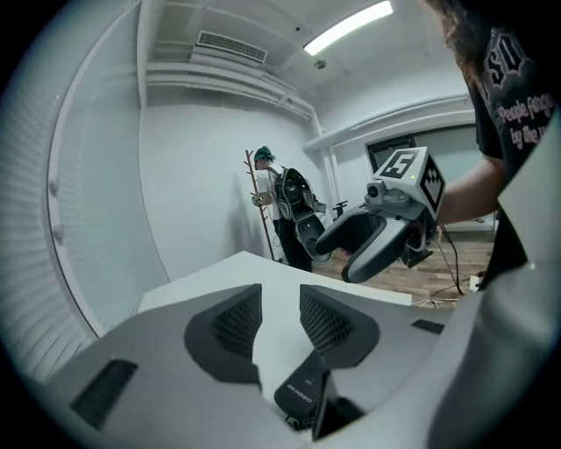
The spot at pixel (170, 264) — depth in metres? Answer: 1.23 metres
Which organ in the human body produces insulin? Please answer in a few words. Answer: The pancreas
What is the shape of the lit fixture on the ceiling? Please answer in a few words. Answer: A long, narrow rectangle
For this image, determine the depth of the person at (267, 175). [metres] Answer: 1.20 metres
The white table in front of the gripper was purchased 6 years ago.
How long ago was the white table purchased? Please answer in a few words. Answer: 6 years ago
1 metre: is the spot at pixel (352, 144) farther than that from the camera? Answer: yes
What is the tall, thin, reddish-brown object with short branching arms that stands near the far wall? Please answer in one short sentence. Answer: It is a coat rack.
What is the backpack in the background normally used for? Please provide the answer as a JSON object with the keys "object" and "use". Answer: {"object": "backpack", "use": "carrying belongings on the back"}
